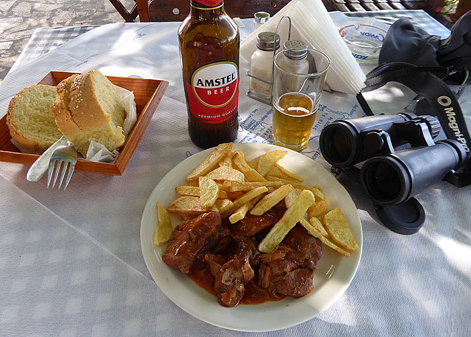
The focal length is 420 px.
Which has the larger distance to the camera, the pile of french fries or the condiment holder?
condiment holder

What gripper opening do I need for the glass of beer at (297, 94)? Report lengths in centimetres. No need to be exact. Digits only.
6

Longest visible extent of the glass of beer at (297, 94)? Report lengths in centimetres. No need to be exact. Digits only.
13

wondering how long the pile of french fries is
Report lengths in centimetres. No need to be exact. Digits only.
19

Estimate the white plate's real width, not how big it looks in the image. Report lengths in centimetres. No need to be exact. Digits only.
21

